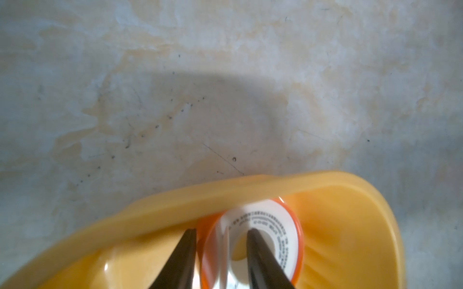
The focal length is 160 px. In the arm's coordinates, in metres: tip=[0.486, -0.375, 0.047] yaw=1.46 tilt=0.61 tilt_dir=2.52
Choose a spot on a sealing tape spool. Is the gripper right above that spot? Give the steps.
Sealing tape spool: at (283, 245)
Going straight down, the gripper lands at: (224, 236)
Offset right in the image ≈ 0.033 m
Offset up in the image ≈ -0.004 m
Image right, in the arm's axes = (cos(yaw), sin(yaw)) = (cos(1.46), sin(1.46)) = (0.111, 0.994)
Image up, in the arm's axes = (-sin(yaw), cos(yaw)) = (-0.994, 0.111)
Move = offset right × image right + offset up × image up = 0.033 × (0.111, 0.994) + (-0.004) × (-0.994, 0.111) = (0.008, 0.032) m
Target = tip + move = (0.486, -0.375) + (0.008, 0.032) = (0.494, -0.343) m
Length of the move = √(0.008² + 0.032²) = 0.033 m
Lined up (within 0.02 m)? 0.033 ≥ 0.02, so no
